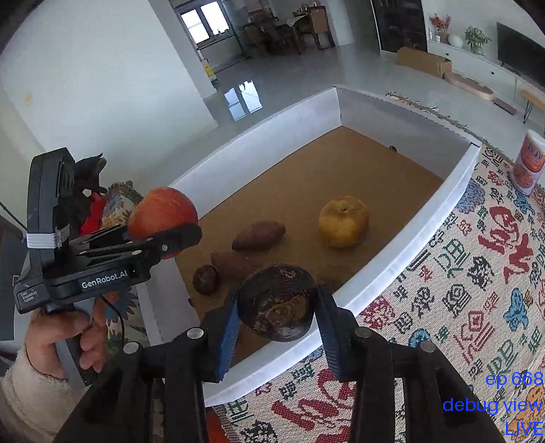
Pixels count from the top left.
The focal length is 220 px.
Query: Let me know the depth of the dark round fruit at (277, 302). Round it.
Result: 10 centimeters
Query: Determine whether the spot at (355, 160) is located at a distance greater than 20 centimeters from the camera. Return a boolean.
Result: true
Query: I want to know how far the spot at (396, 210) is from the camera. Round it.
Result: 29 centimeters
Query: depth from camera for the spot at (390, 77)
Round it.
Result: 170 centimeters
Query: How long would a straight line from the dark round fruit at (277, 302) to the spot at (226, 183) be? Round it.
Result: 32 centimeters
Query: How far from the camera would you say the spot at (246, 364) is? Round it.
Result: 15 centimeters
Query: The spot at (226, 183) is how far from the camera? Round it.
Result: 39 centimeters
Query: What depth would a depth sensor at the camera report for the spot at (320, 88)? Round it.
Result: 186 centimeters
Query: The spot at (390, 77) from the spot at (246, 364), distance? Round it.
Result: 255 centimeters
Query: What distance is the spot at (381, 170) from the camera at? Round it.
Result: 34 centimeters
